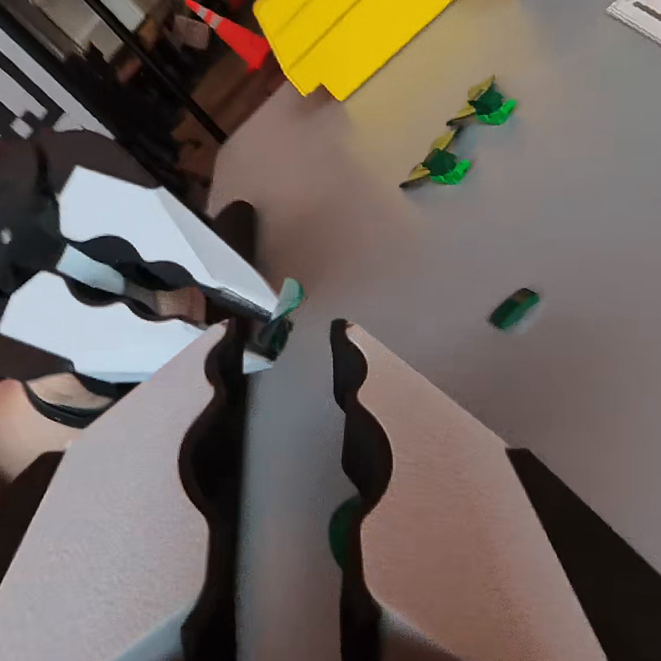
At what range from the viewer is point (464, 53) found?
428 mm

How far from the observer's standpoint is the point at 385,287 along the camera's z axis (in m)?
0.31

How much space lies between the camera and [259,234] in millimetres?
486

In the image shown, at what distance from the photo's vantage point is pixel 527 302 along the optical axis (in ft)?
0.75

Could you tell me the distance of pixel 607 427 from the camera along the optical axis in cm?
17.9

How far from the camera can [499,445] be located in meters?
0.10

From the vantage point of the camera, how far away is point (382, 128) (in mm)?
447

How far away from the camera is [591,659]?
65mm

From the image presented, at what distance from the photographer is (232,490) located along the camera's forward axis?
0.28m
